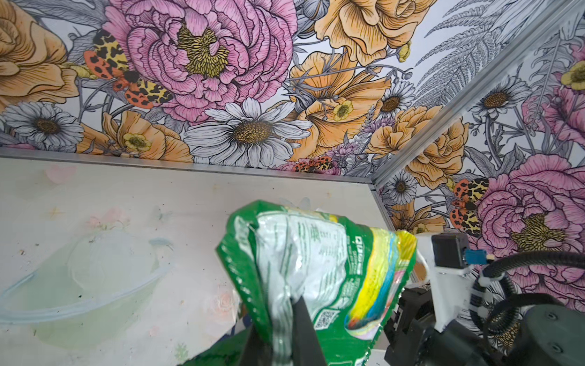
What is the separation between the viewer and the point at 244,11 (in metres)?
0.410

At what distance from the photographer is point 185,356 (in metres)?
0.424

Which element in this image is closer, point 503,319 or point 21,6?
point 503,319

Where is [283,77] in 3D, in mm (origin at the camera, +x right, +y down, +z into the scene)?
(-23, -224, 529)

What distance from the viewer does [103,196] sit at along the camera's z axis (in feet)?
1.673

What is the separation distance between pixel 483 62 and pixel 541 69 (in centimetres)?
11.4

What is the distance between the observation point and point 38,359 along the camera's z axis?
1.140 ft

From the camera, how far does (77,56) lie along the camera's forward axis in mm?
398

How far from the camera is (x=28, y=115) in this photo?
456mm

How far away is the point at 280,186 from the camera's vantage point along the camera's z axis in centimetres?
74.0

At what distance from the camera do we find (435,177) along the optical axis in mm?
790

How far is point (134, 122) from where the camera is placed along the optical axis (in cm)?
52.5

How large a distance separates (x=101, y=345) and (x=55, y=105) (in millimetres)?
441

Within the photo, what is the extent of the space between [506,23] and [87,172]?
1024mm

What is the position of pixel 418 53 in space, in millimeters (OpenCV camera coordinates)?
(298, -288, 567)

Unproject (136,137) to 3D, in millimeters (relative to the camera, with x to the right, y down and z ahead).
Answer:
(-385, -105, 558)

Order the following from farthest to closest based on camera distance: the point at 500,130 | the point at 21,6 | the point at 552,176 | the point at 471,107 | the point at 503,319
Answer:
1. the point at 471,107
2. the point at 500,130
3. the point at 552,176
4. the point at 21,6
5. the point at 503,319

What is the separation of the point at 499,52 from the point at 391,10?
0.364 meters

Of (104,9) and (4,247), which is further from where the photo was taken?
(4,247)

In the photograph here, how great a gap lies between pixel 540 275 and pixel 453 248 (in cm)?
53.0

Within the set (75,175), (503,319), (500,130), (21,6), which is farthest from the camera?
(500,130)

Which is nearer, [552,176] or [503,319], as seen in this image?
[503,319]

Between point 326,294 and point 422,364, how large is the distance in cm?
24.4
